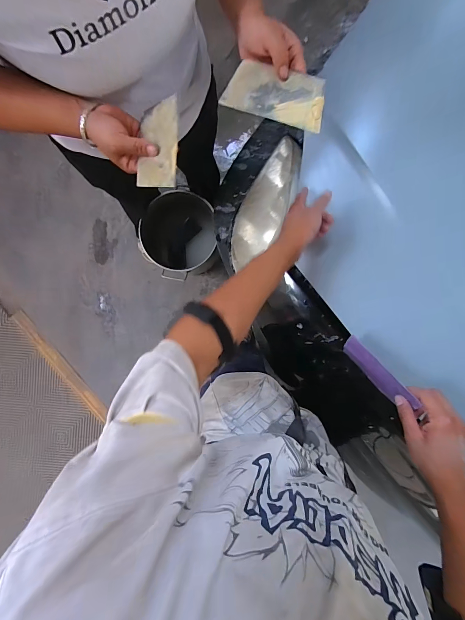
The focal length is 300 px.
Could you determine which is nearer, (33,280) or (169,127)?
(169,127)

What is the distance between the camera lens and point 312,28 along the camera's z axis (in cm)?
143.4

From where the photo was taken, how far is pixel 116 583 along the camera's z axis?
6.15 inches

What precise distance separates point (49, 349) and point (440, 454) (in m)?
1.568

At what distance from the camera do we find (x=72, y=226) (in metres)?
1.437

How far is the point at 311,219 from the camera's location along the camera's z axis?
0.454m

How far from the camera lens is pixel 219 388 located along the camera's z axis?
21.57 inches

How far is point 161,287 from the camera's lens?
1.452 m

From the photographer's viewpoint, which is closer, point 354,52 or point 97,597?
point 97,597

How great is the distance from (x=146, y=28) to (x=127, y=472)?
483mm

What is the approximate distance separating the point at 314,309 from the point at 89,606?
22.65 inches

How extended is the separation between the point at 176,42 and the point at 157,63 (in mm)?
44

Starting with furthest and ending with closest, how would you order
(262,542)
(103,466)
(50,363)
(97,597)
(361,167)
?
(50,363) → (361,167) → (262,542) → (103,466) → (97,597)

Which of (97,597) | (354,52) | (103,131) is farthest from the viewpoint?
(354,52)

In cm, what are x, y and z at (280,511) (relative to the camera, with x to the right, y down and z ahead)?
(4.3, 18.1, 26.6)

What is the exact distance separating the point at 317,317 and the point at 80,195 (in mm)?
1293

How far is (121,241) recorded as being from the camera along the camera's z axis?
56.57 inches

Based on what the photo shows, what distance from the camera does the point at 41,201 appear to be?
4.647ft

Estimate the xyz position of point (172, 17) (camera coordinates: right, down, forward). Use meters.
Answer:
(-0.076, -0.371, 0.377)

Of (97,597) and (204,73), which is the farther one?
(204,73)

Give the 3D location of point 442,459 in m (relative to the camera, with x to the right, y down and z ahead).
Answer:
(0.277, 0.197, 0.391)

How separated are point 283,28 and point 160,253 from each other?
0.890 metres

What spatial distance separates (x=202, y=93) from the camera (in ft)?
1.946
